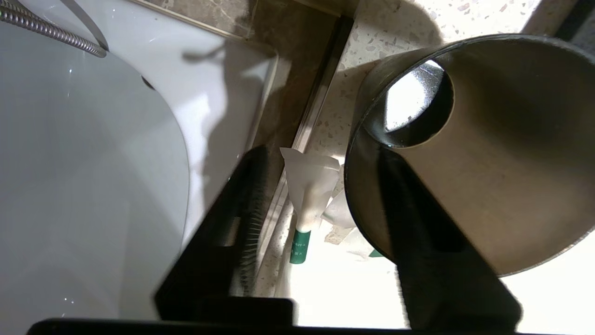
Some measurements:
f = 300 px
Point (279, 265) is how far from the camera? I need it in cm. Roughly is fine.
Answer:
Relative to the camera, point (279, 265) sits at a depth of 24 centimetres.
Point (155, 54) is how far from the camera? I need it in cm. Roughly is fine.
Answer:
Relative to the camera, point (155, 54) sits at a depth of 43 centimetres.
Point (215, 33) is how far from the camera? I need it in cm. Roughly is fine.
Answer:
Relative to the camera, point (215, 33) sits at a depth of 42 centimetres.
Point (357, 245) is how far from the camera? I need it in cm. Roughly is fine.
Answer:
Relative to the camera, point (357, 245) sits at a depth of 21 centimetres.
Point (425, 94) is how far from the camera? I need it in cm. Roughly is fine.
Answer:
Relative to the camera, point (425, 94) sits at a depth of 19 centimetres.
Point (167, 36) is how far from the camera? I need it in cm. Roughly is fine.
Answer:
Relative to the camera, point (167, 36) sits at a depth of 42 centimetres.
